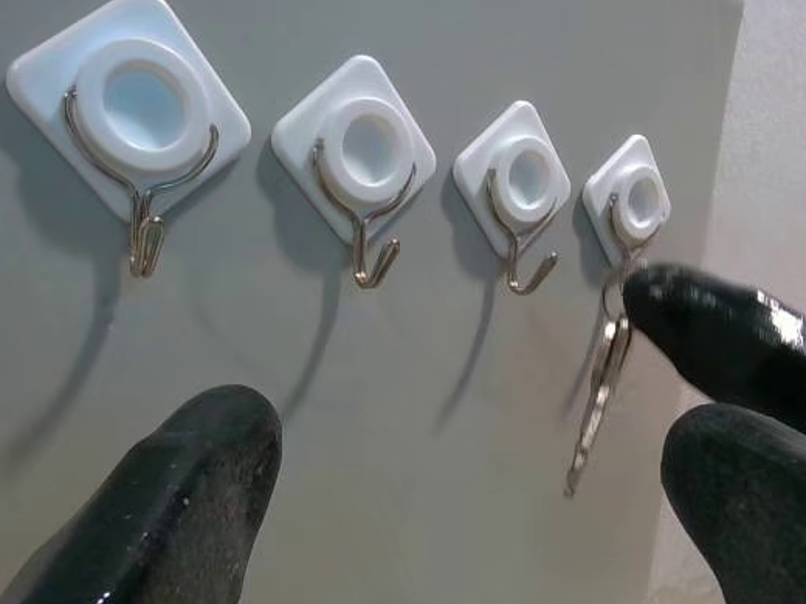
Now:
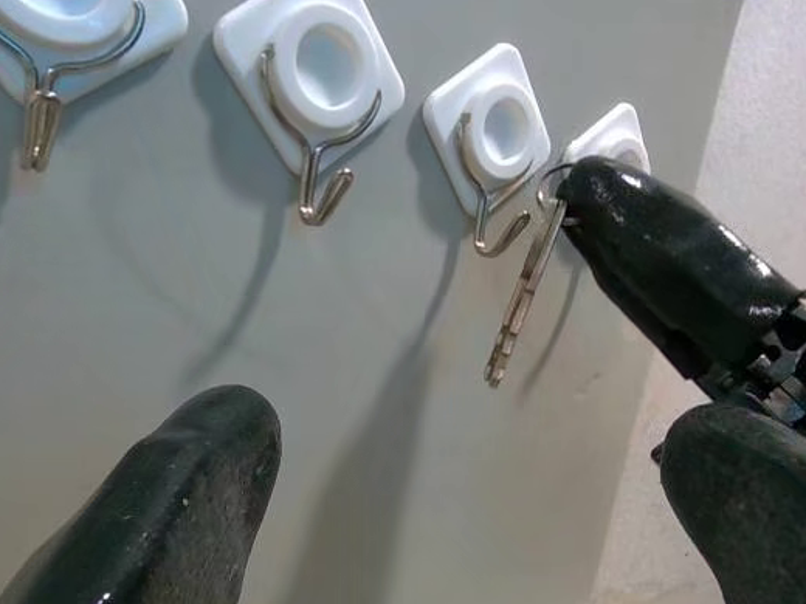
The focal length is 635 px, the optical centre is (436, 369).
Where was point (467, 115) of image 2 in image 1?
[493, 170]
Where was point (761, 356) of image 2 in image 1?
moved
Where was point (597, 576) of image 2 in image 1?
[651, 575]
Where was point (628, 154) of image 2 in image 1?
[644, 181]
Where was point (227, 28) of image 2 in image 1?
[282, 131]
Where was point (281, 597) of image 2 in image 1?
out of view
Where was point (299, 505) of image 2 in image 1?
[372, 533]
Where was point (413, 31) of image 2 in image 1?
[438, 105]
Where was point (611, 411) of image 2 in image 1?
[650, 418]
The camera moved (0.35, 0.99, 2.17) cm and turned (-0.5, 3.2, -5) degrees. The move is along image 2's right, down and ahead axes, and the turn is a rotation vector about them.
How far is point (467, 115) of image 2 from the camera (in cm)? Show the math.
Same point in image 1: (493, 170)
Lens distortion: small
With the camera's turn undone = (493, 170) rotated by (0.5, -3.2, 5) degrees = (475, 169)
Disparity in y = 169 − 115 = 54 px
Pixels from centre = 169 − 369 = -200 px
Depth = (focal length × move down − pixels from centre × move ahead) / disparity = (635 × 0.99 − (-200) × 2.17) / 54 = (628.65 − (-434)) / 54 = 1062.65 / 54 = 19.7 cm
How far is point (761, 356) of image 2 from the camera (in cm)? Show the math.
Same point in image 1: it moved, so can't triangulate
Depth by eye ≈ 15.4 cm
